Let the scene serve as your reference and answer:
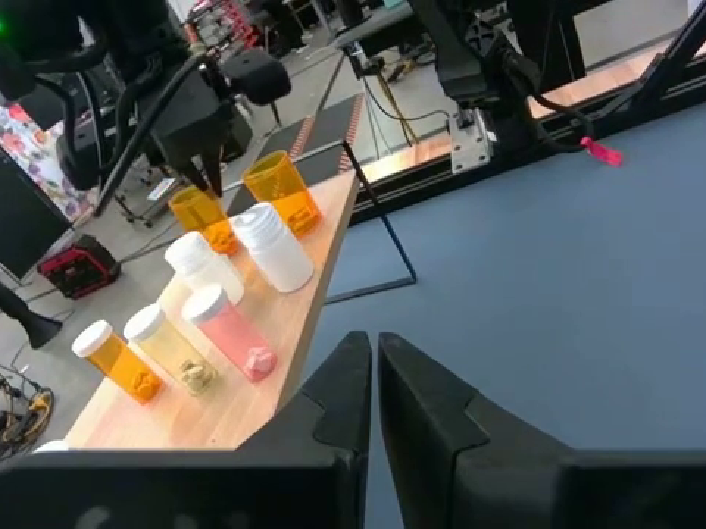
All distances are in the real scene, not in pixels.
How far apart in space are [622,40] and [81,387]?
133.30 inches

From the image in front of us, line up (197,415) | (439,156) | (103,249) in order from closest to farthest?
(197,415), (439,156), (103,249)

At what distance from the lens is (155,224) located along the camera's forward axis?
3855 millimetres

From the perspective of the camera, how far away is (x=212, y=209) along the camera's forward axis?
0.426m

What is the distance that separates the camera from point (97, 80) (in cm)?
32.7

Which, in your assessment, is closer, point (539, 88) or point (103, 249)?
point (539, 88)

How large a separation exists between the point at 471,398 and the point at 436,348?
14.99 inches

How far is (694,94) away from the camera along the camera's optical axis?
52.5 cm

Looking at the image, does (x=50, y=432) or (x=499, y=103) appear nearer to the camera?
(x=499, y=103)

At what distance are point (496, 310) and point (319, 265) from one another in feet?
0.603

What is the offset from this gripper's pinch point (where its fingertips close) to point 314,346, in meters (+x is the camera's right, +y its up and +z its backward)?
(-0.049, -0.070, -0.416)

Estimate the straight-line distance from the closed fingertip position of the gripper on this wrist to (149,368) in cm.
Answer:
26.9

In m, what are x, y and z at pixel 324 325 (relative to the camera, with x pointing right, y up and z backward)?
(-0.034, -0.070, -0.546)

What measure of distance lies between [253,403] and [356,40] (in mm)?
933

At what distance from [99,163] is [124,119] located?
4.0cm

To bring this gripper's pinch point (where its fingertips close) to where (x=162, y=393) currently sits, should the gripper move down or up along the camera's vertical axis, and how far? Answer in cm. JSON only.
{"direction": "down", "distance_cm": 7.0}

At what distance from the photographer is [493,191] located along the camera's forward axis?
0.588m

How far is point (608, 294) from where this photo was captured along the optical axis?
401mm

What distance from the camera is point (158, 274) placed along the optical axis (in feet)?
10.042

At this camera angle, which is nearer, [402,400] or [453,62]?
[402,400]

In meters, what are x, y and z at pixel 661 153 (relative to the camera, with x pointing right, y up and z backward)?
(0.315, 0.113, -0.499)

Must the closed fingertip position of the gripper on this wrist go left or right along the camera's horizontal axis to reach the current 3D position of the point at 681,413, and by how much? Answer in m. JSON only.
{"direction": "right", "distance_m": 0.204}

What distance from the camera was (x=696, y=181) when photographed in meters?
0.448

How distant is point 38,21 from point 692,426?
0.465 meters

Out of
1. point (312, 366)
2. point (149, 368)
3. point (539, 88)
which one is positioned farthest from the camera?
point (539, 88)

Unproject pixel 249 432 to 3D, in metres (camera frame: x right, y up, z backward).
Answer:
(-0.057, -0.092, -0.256)

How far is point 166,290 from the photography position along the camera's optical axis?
0.452 metres
